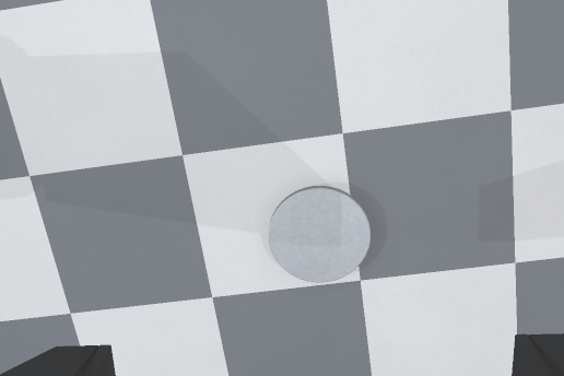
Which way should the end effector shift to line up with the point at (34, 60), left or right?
left
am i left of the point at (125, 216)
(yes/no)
No
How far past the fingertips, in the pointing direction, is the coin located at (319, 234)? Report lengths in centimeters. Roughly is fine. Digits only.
3
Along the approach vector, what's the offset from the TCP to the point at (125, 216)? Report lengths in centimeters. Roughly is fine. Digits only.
4
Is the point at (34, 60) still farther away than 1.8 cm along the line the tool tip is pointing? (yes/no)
Yes
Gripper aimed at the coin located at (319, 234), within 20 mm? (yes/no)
Yes
